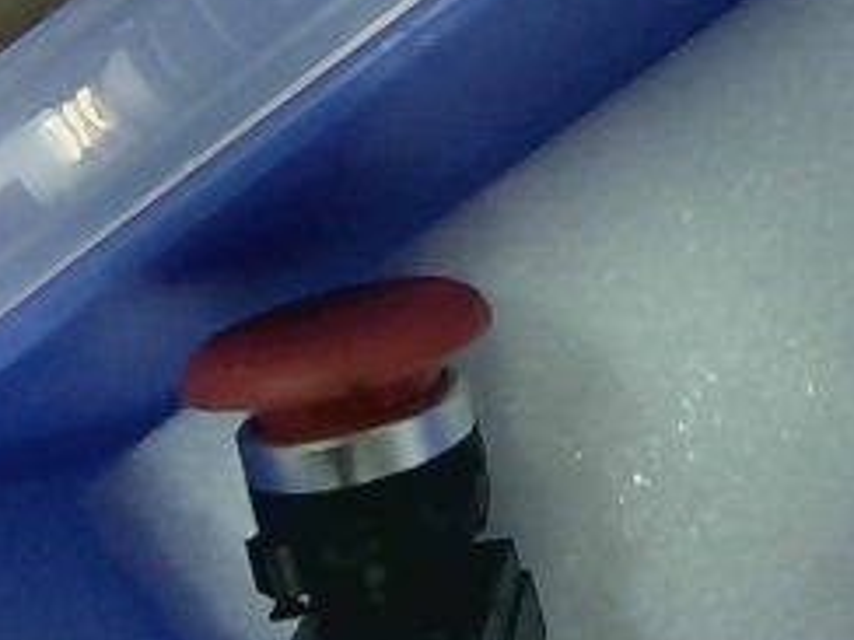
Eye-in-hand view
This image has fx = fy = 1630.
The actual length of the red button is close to 3.6 cm.
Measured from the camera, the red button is 18.5 cm away.
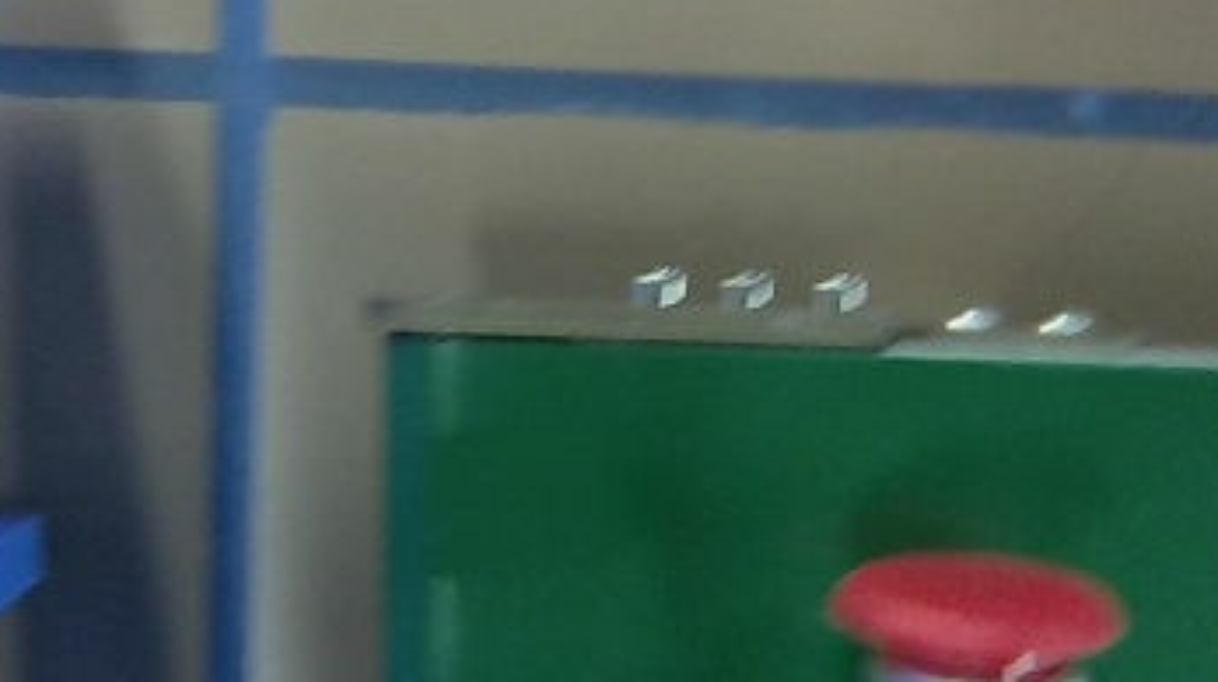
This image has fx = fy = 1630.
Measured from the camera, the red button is 26.1 cm away.
